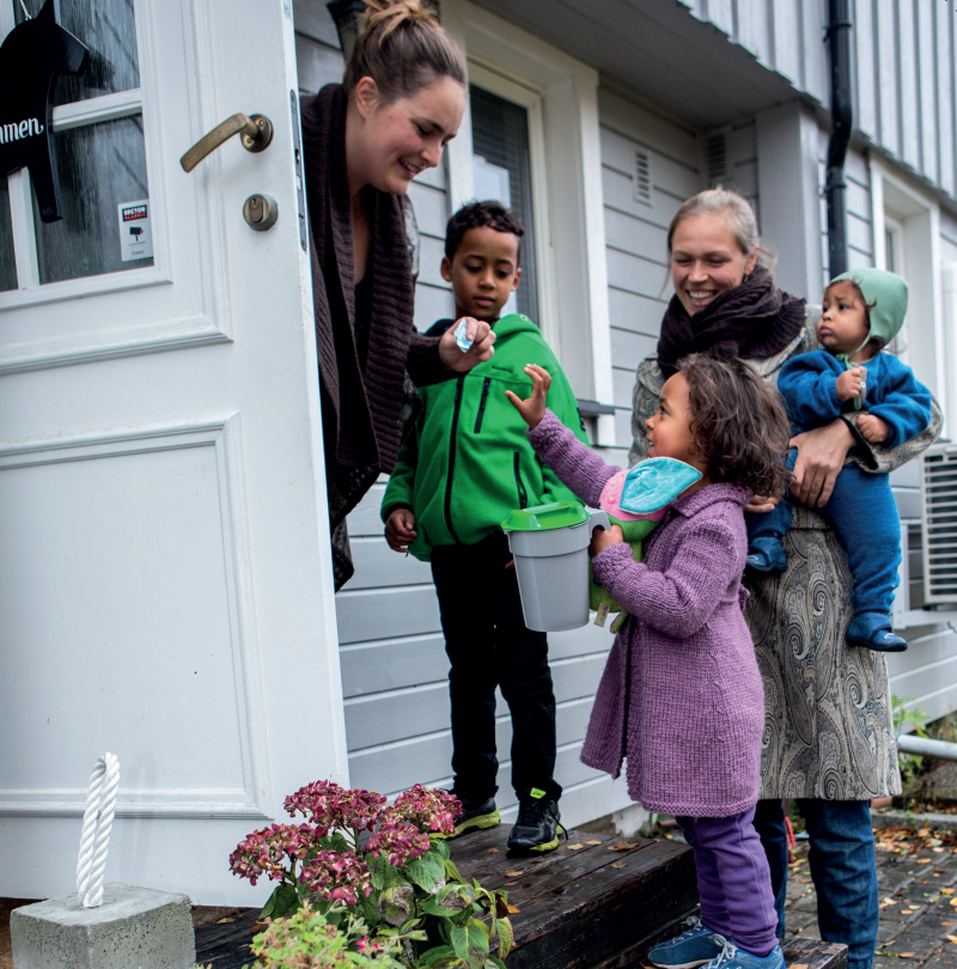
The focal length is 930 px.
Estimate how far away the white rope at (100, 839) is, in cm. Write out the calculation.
Opposite edges: (108, 753), (85, 907)
Physical span ≈ 23.8 cm
Apparent span = sqrt((108 - 85)^2 + (907 - 753)^2) = 156 px
Depth = focal length * physical span / apparent span = 930 * 23.8 / 156 = 141.9 cm
